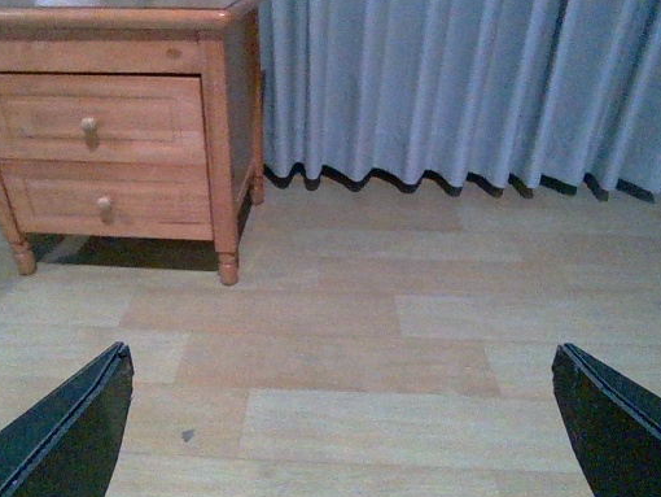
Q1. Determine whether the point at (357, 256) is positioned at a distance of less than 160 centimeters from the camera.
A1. Yes.

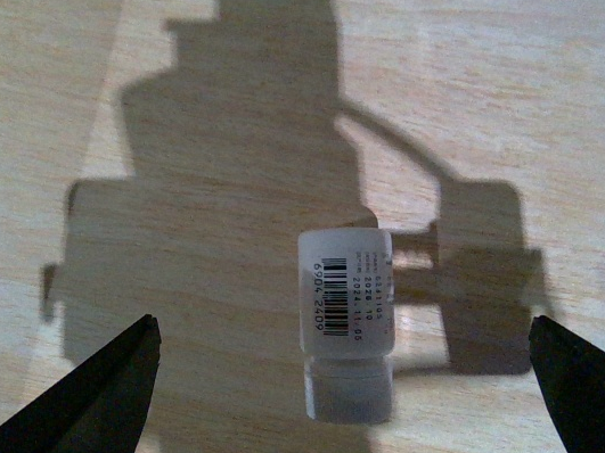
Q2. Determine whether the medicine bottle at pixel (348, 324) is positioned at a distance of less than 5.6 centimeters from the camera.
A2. No.

